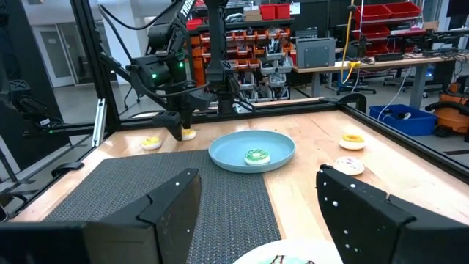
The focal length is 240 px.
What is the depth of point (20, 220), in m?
0.37
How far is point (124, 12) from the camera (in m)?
3.87
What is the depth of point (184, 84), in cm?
53.4
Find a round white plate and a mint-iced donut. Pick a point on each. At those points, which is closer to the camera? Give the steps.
Round white plate: pixel (310, 249), depth ≈ 25.0 cm
Mint-iced donut: pixel (256, 157), depth ≈ 47.2 cm
Depths: 25.0 < 47.2
Answer: round white plate
